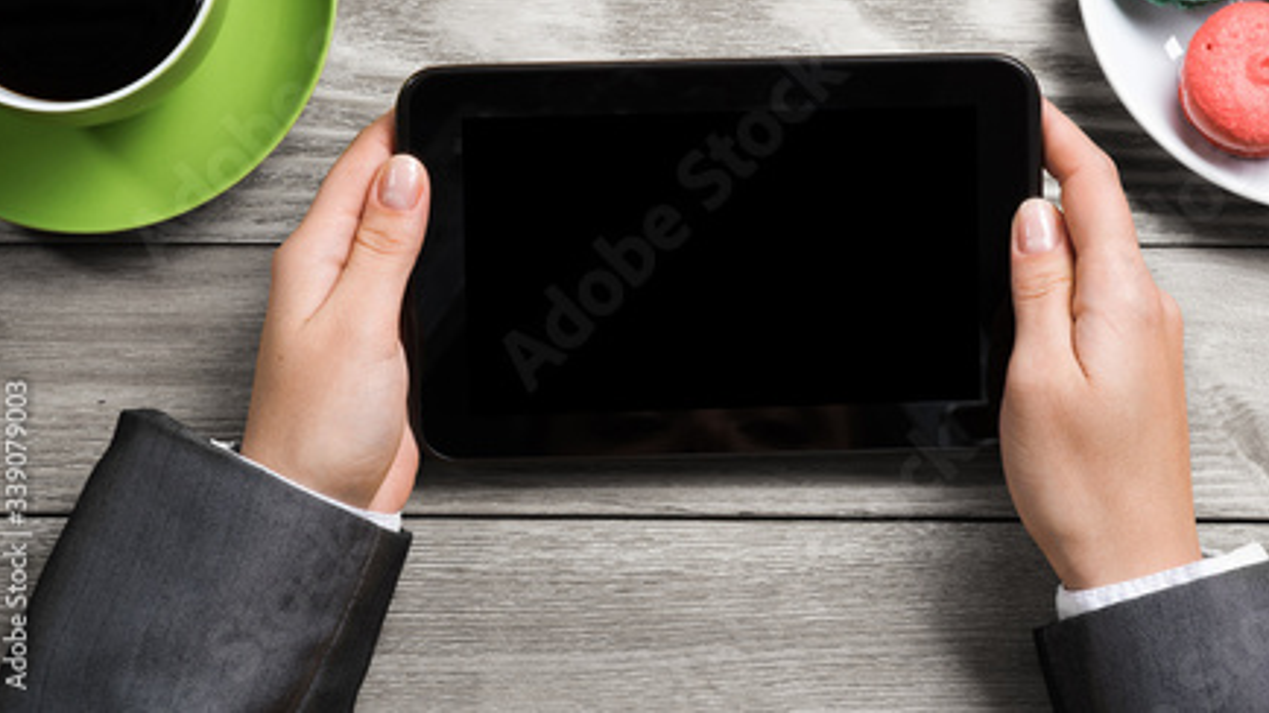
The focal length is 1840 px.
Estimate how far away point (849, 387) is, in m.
0.560
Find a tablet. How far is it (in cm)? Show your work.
Position in the image: (714, 255)
Edge pixels: (410, 284), (1007, 232)
Apparent size = sqrt((1007 - 410)^2 + (284 - 232)^2) = 599 px
True size ≈ 18.0 cm
Distance = focal length * true size / apparent size = 1840 * 18.0 / 599 = 55.3 cm
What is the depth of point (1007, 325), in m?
0.553
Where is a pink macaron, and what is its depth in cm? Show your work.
Position in the image: (1252, 80)
Edge pixels: (1249, 156), (1258, 1)
Apparent size = sqrt((1258 - 1249)^2 + (156 - 1)^2) = 155 px
True size ≈ 4.7 cm
Distance = focal length * true size / apparent size = 1840 * 4.7 / 155 = 55.8 cm
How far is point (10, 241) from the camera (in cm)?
58.7
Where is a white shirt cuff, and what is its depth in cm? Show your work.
Position in the image: (1153, 582)
Edge pixels: (1057, 606), (1264, 550)
Apparent size = sqrt((1264 - 1057)^2 + (606 - 550)^2) = 214 px
True size ≈ 6.4 cm
Distance = focal length * true size / apparent size = 1840 * 6.4 / 214 = 55.0 cm
